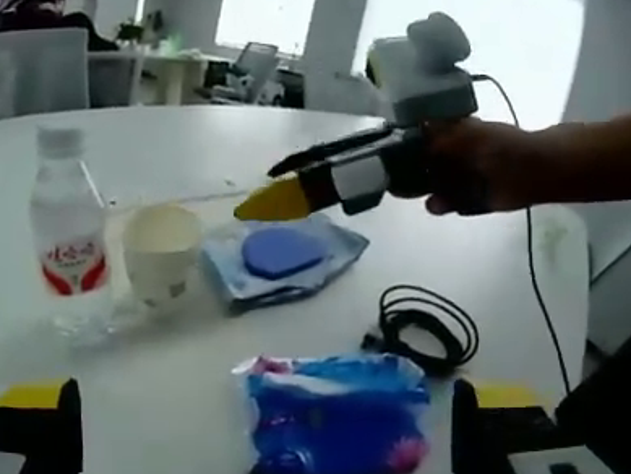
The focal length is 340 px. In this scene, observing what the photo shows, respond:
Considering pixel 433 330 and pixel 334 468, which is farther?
pixel 433 330

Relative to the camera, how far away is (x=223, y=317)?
30.6 centimetres

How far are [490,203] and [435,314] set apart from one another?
18.6 cm

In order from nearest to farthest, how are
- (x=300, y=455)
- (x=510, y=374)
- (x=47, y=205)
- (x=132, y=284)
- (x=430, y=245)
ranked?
(x=47, y=205)
(x=300, y=455)
(x=132, y=284)
(x=510, y=374)
(x=430, y=245)

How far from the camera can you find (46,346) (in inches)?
8.49

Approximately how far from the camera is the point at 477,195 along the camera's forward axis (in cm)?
22.9

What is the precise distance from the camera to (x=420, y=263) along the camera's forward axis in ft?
1.514

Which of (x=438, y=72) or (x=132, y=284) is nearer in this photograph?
(x=438, y=72)

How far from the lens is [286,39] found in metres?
3.429

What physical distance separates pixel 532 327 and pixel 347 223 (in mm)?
313

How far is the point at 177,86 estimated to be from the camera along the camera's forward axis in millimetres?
3498

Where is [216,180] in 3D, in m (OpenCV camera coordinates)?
(-0.161, -0.091, 0.542)

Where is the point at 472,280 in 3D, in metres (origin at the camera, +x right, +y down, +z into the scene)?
(0.226, 0.062, 0.456)

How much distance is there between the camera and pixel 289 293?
1.152 feet

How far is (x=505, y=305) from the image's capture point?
0.418 meters

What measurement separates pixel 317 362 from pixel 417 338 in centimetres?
12.7

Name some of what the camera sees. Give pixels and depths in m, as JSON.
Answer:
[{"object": "paper cup", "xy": [163, 252], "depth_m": 0.238}]

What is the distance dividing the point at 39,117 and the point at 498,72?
262.3 cm
